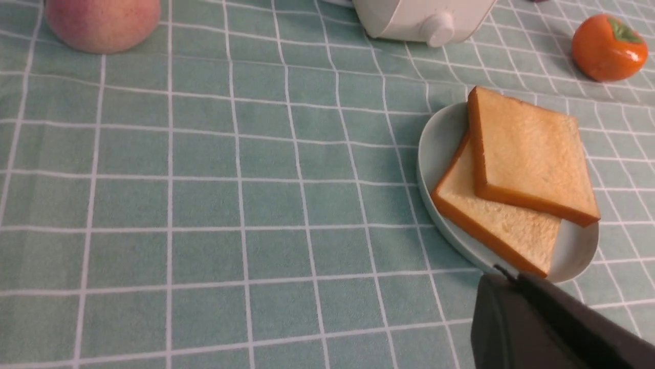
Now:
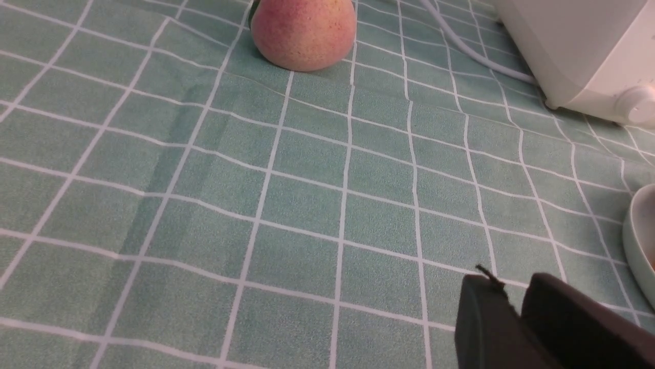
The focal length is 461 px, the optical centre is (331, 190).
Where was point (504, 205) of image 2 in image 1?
[320, 153]
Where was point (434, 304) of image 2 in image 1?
[254, 264]
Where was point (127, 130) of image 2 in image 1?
out of view
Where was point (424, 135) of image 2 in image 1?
[247, 97]
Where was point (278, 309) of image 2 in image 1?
[118, 306]
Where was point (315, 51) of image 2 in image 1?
[120, 39]
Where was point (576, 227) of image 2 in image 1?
[381, 160]
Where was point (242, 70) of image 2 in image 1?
[50, 65]
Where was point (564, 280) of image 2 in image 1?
[363, 213]
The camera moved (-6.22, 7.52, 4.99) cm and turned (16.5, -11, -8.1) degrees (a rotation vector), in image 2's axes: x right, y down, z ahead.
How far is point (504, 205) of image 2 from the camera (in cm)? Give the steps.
Same point in image 1: (320, 153)
Lens distortion: small
Corrected for the turn = (320, 153) rotated by (-16.5, 11, 8.1) degrees = (406, 293)
Disparity in x = 406 - 504 = -98 px
Pixels from centre = 406 - 331 = 75 px
Depth = (focal length · move right - pixels from centre · move ahead) / disparity = (461 · (-6.22) - 75 · 4.99) / (-98) = (-2867.42 - 374.25) / (-98) = -3241.67 / (-98) = 33.1 cm
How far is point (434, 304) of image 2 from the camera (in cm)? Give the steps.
Same point in image 1: (254, 264)
Lens distortion: small
Corrected for the turn = (254, 264) rotated by (-16.5, 11, 8.1) degrees = (320, 402)
Disparity in x = 320 - 434 = -114 px
Pixels from centre = 320 - 331 = -11 px
Depth = (focal length · move right - pixels from centre · move ahead) / disparity = (461 · (-6.22) - (-11) · 4.99) / (-114) = (-2867.42 - (-54.89)) / (-114) = -2812.53 / (-114) = 24.7 cm
